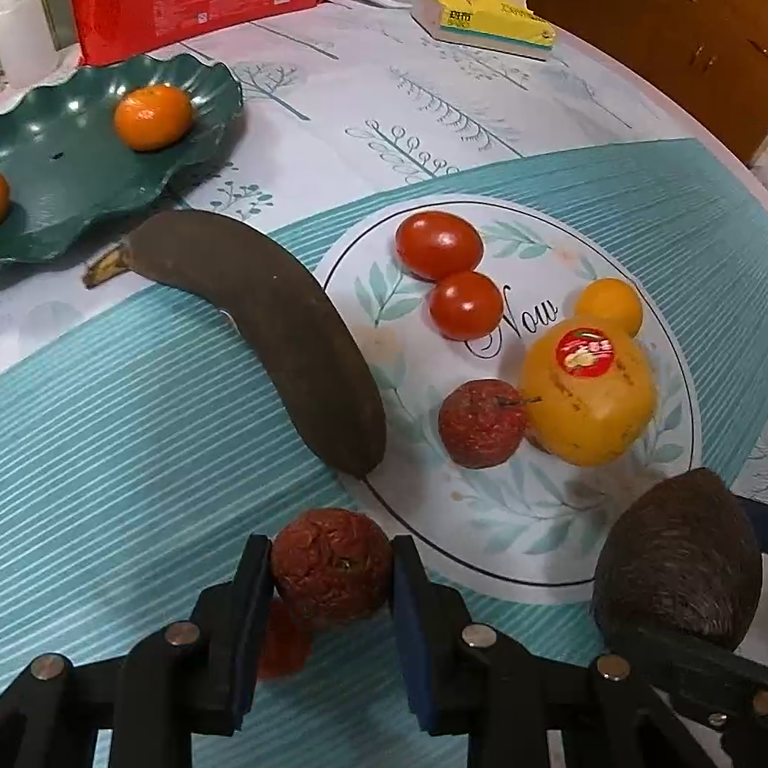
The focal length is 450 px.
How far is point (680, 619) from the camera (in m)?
0.081
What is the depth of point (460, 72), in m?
0.285
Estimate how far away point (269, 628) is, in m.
0.119
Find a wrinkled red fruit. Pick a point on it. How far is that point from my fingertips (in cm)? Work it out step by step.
Where the fingertips would meet: pixel (321, 554), depth ~ 13.1 cm
Wrinkled red fruit: pixel (331, 556), depth ~ 10.4 cm
Ahead = object depth - fingertip depth = 10.4 - 13.1 = -2.7 cm
Right of the fingertips ~ 0.2 cm
Down from the fingertips ~ -0.6 cm
Total distance = sqrt(ahead**2 + right**2 + down**2) = sqrt((-2.7)**2 + 0.2**2 + (-0.6)**2) = 2.8 cm
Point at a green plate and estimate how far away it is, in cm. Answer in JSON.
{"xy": [61, 158], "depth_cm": 21.7}
